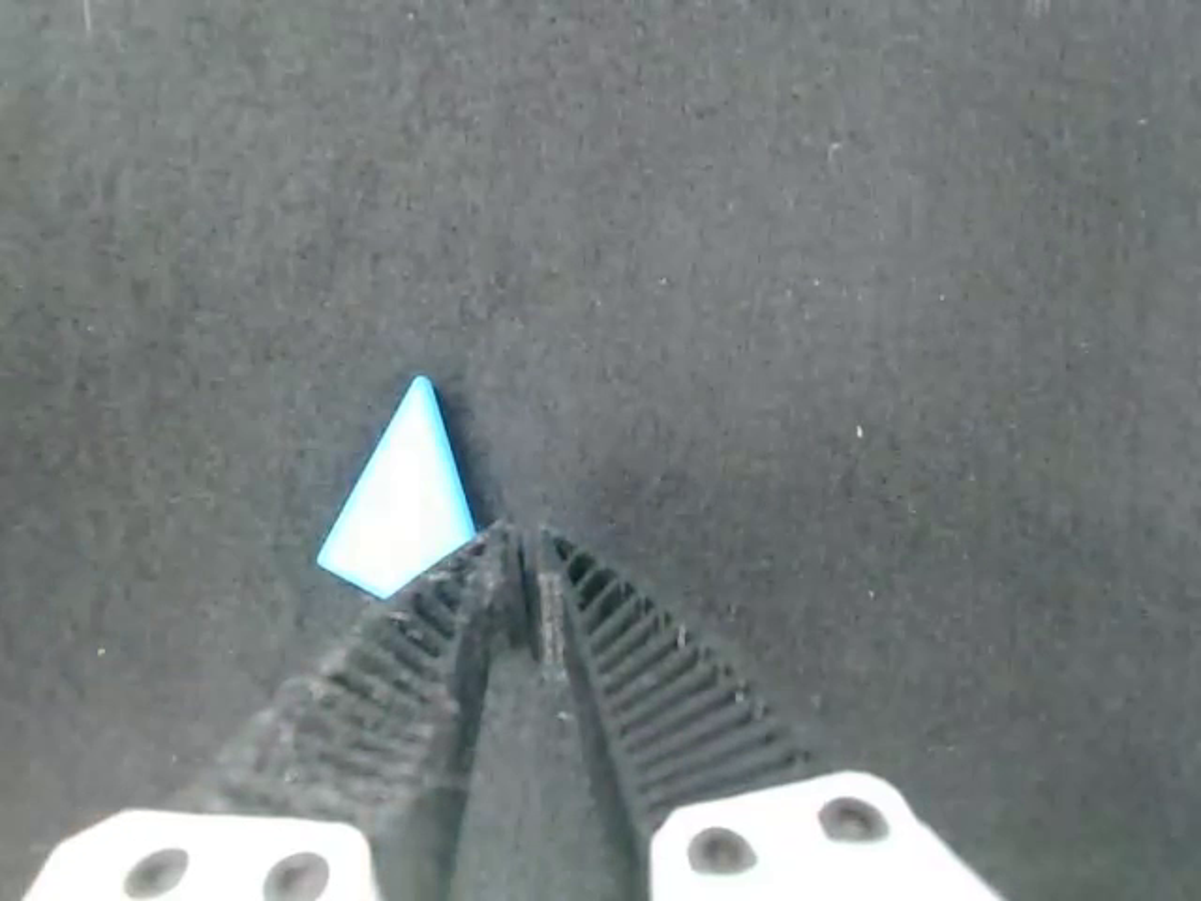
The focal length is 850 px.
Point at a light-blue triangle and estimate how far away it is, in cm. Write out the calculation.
Position in the image: (406, 515)
Opposite edges: (364, 467), (473, 527)
Apparent size = sqrt((473 - 364)^2 + (527 - 467)^2) = 124 px
Real size: about 2.1 cm
Depth = focal length * real size / apparent size = 850 * 2.1 / 124 = 14.4 cm
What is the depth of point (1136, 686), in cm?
15.6
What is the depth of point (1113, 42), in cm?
15.9
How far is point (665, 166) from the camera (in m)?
0.152
